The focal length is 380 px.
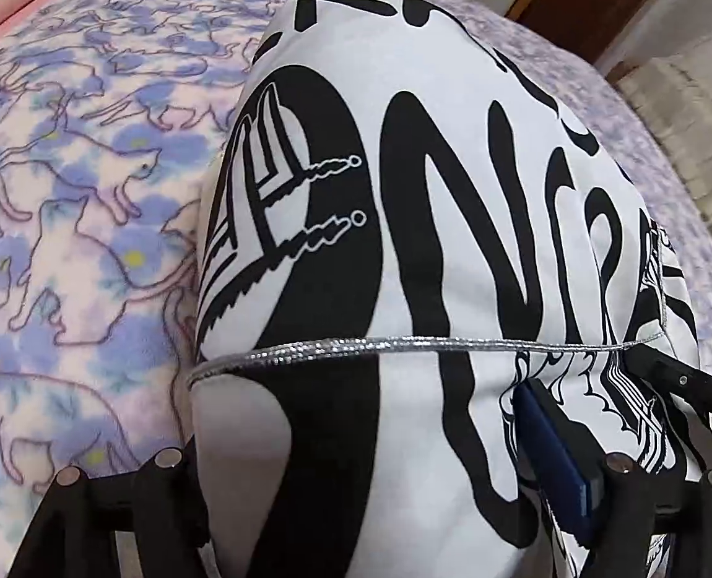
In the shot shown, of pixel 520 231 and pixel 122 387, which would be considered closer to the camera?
pixel 520 231

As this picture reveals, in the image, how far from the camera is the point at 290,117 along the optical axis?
0.087 metres

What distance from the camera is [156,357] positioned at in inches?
7.81

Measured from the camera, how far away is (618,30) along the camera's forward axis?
1723 millimetres

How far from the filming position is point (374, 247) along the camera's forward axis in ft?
0.236

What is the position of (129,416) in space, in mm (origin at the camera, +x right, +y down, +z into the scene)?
(-127, 70, 176)

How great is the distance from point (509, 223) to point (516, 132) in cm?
4.5

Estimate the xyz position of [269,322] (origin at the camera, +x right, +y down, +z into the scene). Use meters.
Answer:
(-0.015, 0.006, 0.065)

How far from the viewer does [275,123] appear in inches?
3.45

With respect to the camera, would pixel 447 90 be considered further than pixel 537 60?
No

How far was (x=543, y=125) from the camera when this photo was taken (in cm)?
13.9

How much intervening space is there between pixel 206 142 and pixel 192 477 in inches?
11.07

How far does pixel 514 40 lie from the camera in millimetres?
775

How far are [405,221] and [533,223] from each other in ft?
0.188

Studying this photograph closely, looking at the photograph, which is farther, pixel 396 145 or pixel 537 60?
pixel 537 60

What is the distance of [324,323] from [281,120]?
5.4 cm

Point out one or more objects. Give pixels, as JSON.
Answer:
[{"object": "purple cat-print blanket", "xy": [19, 237]}]

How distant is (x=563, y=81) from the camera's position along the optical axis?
2.421 feet
